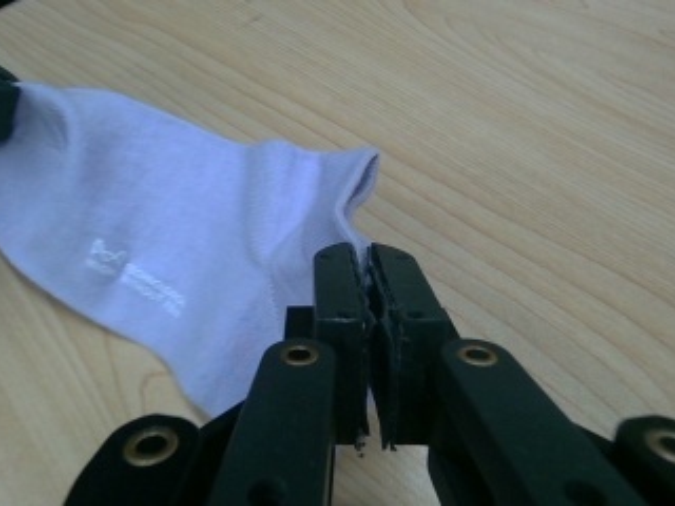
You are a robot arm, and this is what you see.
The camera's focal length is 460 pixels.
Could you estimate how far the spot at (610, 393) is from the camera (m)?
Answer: 0.136 m
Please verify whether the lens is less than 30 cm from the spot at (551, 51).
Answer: Yes
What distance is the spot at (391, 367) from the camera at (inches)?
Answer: 3.1 in
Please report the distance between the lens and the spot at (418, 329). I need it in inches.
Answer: 3.0 in
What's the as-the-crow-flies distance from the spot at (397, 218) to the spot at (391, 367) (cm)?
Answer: 10.5 cm
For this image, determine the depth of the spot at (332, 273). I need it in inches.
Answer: 3.6 in
